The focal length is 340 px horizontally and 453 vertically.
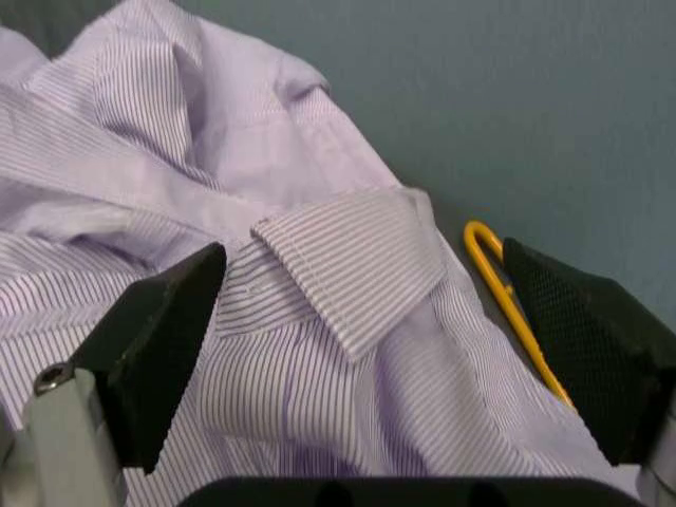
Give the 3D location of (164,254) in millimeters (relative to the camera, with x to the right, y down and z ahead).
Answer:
(-98, -1, 197)

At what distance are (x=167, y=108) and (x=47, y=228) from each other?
0.085 meters

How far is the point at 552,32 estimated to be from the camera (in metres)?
0.357

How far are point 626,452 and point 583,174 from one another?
1.490ft

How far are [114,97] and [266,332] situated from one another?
15.9 cm

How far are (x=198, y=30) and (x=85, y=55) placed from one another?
98mm

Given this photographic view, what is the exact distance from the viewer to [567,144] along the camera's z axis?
418 millimetres

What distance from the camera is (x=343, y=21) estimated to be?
1.285ft

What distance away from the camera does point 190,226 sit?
202 mm

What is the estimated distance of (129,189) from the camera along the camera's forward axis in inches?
7.53

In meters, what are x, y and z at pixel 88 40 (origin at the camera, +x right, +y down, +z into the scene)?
(-0.155, -0.101, 0.213)

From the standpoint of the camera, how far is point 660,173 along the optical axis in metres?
0.412

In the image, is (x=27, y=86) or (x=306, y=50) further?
(x=306, y=50)

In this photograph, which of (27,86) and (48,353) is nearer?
(48,353)

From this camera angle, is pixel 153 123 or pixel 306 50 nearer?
pixel 153 123

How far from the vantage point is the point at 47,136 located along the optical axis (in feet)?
0.597

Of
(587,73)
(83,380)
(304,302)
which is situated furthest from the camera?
(587,73)

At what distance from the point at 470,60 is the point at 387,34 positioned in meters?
0.098

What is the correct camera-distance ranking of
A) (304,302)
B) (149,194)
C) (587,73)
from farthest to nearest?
1. (587,73)
2. (149,194)
3. (304,302)

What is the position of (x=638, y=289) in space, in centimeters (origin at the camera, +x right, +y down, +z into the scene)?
(45.6, 3.9, 50.8)

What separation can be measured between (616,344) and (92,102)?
0.848ft

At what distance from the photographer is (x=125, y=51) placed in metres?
0.206

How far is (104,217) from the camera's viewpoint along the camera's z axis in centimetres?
18.0
